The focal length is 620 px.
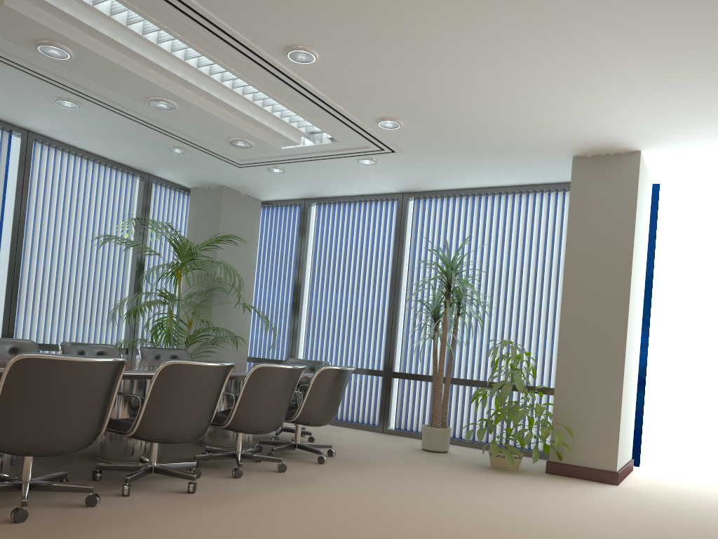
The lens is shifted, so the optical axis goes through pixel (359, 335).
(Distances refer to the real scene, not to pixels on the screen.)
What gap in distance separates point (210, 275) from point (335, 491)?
4.68 meters

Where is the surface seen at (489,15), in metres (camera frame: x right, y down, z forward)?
(0.77, -1.89, 3.65)

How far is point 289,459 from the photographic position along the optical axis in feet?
17.9

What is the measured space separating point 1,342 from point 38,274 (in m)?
1.98

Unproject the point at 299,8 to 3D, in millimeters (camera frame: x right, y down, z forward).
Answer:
(-364, -1982, 3756)

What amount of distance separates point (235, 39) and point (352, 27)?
84 centimetres

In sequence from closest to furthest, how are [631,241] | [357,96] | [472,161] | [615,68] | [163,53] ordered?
[615,68], [163,53], [357,96], [631,241], [472,161]

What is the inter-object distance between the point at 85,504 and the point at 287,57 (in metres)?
3.22

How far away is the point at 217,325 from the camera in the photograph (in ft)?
27.2

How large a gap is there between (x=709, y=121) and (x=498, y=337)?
10.1 ft

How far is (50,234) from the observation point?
699 centimetres

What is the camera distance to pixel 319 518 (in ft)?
12.0

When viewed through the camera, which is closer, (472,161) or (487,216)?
(472,161)

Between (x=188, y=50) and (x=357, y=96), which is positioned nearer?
(x=188, y=50)

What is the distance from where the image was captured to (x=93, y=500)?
347 cm

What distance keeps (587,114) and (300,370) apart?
306 centimetres

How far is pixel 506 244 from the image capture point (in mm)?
7203

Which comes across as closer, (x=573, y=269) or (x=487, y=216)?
(x=573, y=269)

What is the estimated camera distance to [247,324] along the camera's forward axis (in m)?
8.80

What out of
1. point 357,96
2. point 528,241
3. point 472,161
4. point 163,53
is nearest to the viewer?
point 163,53

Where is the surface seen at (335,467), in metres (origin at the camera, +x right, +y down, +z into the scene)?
(-0.20, 1.12, 5.24)

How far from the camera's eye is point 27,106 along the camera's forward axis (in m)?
5.86

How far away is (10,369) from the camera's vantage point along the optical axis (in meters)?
3.03
